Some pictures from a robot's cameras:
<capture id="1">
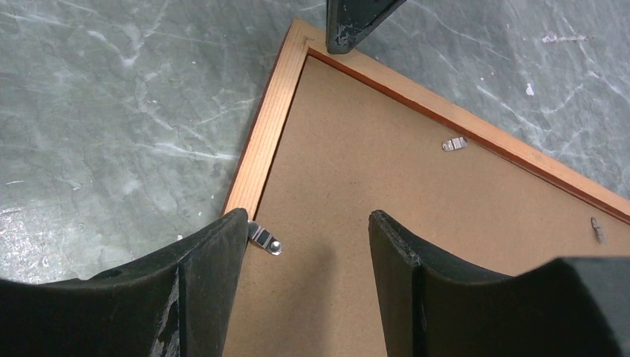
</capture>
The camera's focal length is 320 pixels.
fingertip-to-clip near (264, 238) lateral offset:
Left 2.2 cm.
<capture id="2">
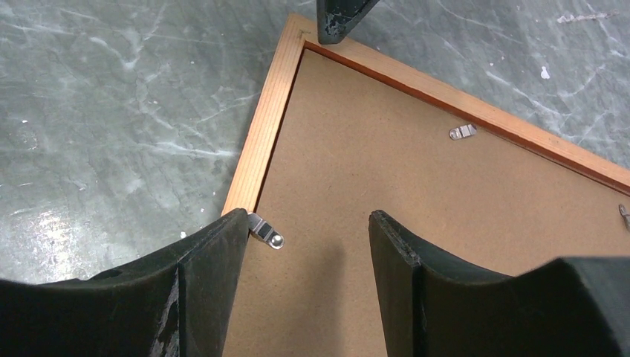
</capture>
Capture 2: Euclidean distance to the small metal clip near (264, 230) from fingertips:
2.6 cm.
